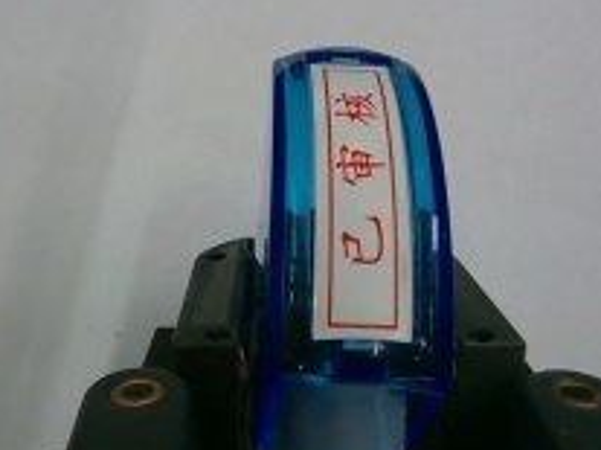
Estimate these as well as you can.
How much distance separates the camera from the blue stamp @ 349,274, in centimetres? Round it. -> Around 7cm
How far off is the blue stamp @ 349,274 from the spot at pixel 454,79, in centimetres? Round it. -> Around 14cm
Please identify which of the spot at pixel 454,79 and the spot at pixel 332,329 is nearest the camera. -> The spot at pixel 332,329
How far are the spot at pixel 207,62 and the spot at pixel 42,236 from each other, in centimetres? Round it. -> Around 7cm
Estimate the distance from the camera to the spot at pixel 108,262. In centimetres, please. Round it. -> Around 15cm
